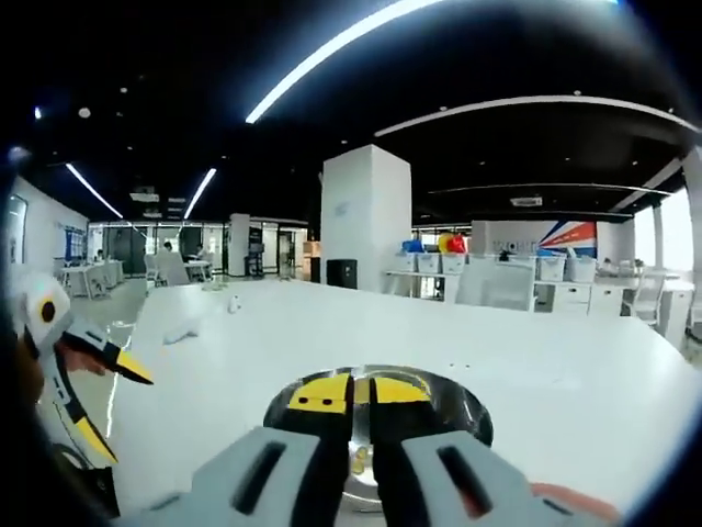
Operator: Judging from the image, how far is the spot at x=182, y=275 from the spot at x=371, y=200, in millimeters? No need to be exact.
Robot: ~2428 mm
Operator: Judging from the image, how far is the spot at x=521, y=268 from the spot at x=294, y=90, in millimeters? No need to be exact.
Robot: ~2693 mm
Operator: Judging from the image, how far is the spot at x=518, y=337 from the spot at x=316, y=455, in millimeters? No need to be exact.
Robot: ~682 mm
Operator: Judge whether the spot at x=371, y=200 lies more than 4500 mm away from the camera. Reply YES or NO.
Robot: NO
